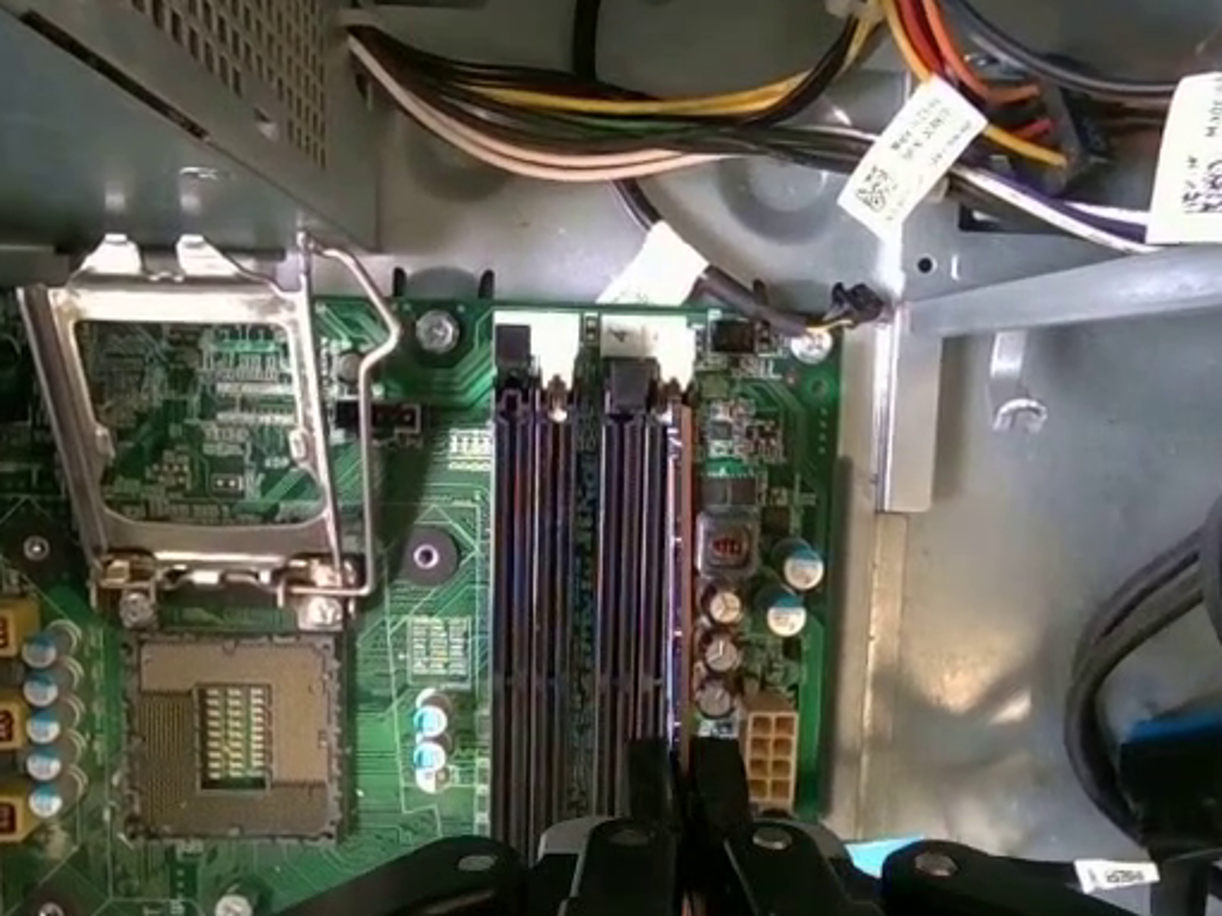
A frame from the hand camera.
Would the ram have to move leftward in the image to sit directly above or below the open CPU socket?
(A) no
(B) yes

B

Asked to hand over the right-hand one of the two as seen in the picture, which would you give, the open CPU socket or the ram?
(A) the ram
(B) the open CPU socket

A

